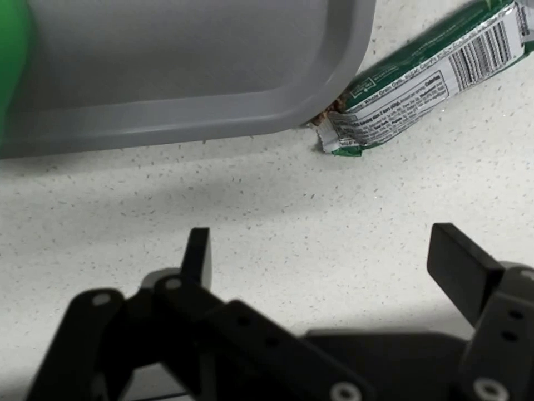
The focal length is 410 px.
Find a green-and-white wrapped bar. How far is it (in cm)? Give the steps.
Pixel: (424, 83)
Opposite edges: (408, 43), (444, 101)
Size in the image = sqrt((444 - 408)^2 + (101 - 43)^2) = 68 px
True size ≈ 3.9 cm
Depth = focal length * true size / size in the image = 410 * 3.9 / 68 = 23.5 cm
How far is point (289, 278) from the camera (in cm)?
34.6
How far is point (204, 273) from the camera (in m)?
0.127
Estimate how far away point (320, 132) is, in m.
0.263
